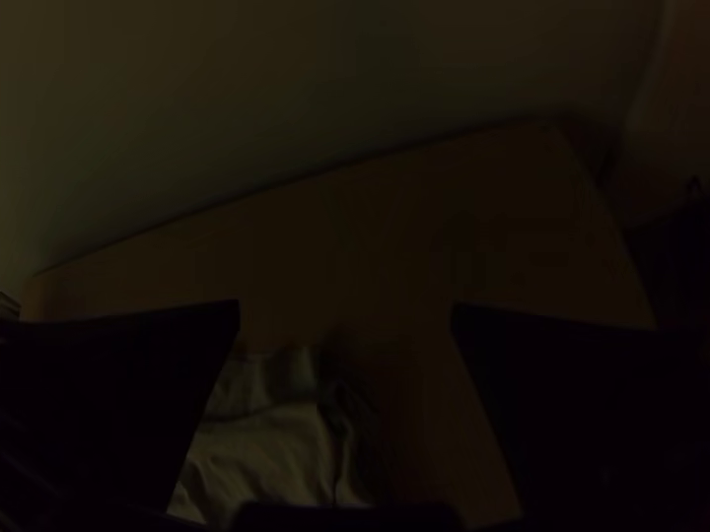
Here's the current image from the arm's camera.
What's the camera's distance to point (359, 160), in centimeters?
46.2 cm
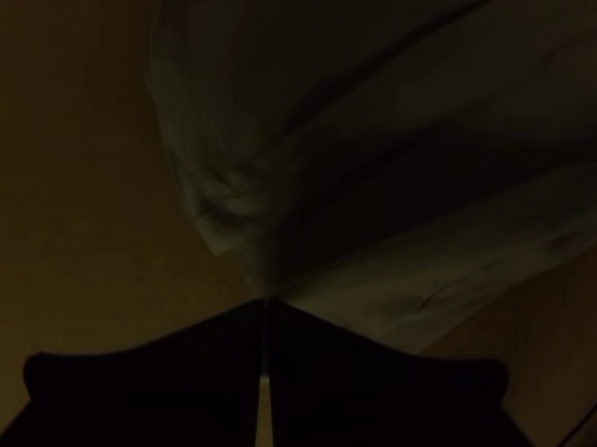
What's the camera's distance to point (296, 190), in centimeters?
15.8 cm
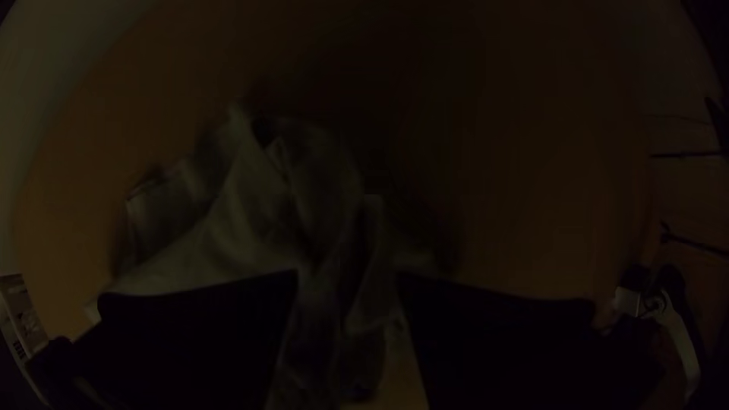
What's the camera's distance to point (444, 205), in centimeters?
21.0 cm
